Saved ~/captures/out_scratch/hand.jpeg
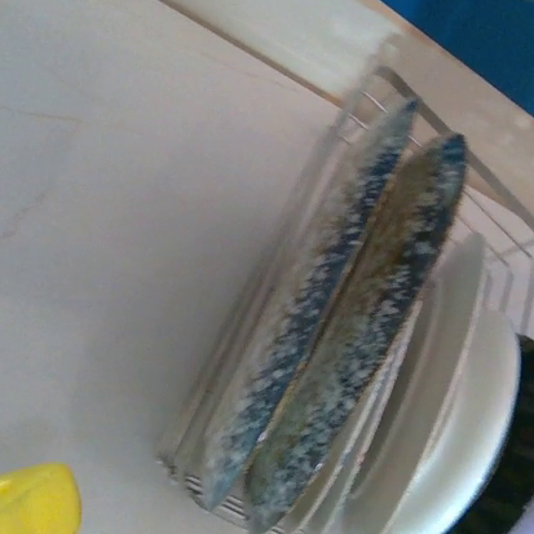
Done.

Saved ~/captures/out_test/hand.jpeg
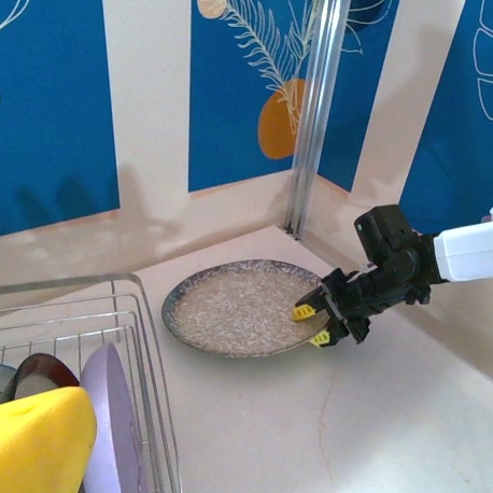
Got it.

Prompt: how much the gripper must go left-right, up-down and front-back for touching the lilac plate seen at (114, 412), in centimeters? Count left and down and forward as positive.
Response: (+14.4, +18.1, +16.7)

